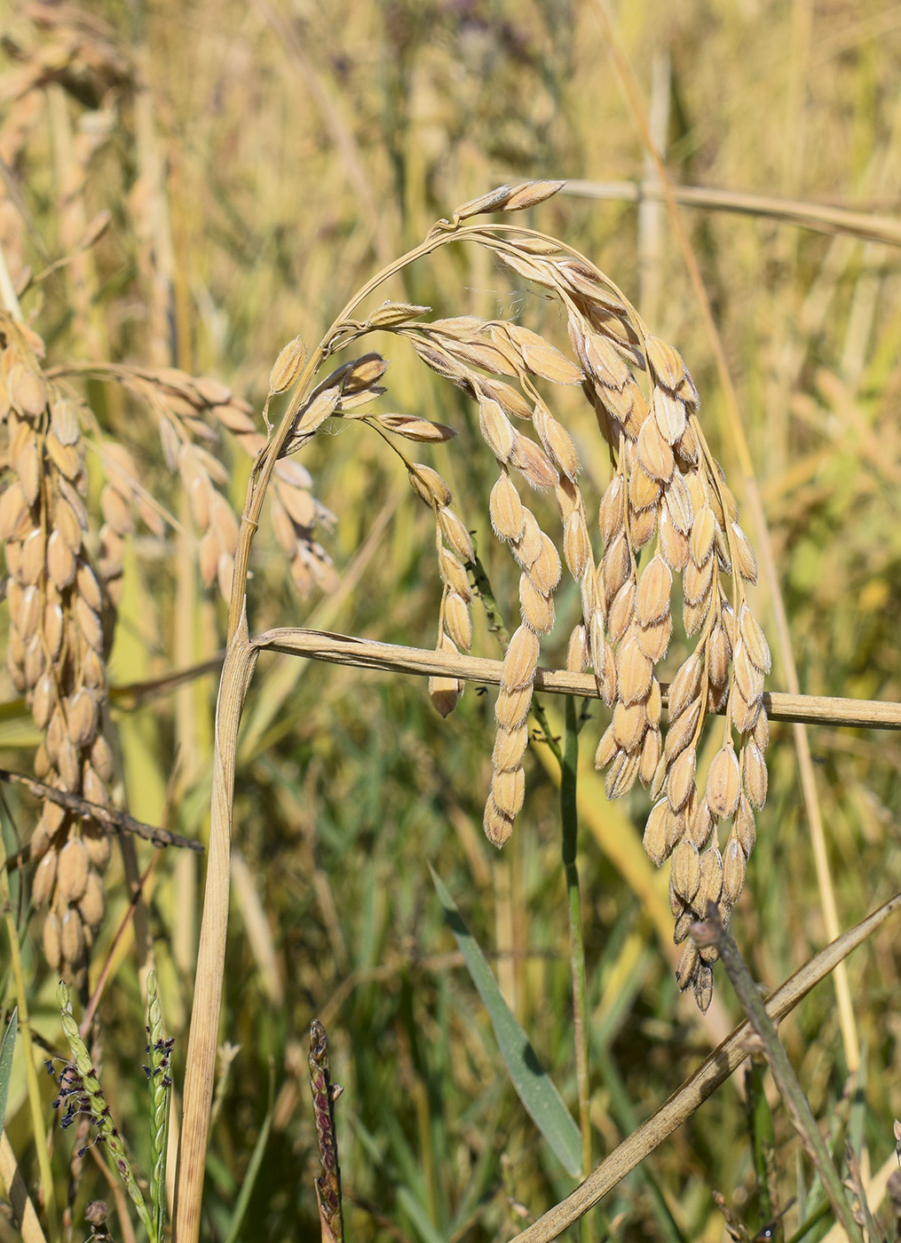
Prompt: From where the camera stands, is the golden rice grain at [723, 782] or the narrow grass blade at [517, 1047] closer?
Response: The golden rice grain is closer.

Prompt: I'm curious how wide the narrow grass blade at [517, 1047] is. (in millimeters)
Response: Just about 3 mm.

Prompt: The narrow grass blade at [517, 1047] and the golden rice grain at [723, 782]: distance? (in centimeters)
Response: ~4.6 cm

